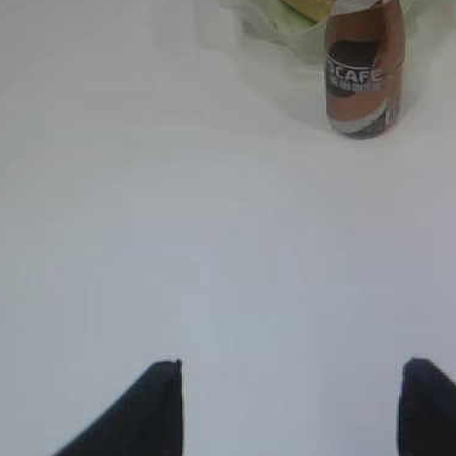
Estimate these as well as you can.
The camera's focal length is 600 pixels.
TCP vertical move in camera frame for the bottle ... Up
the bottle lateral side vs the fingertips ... Right
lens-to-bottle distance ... 0.393 meters
